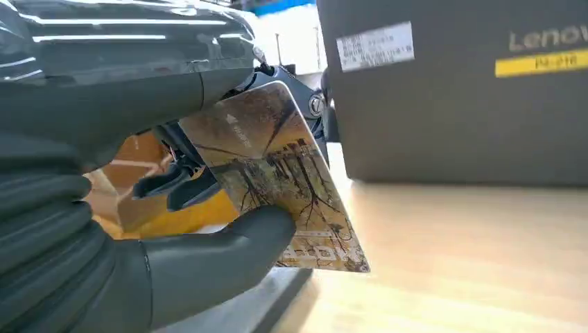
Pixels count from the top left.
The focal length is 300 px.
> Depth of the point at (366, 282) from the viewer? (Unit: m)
0.185 m
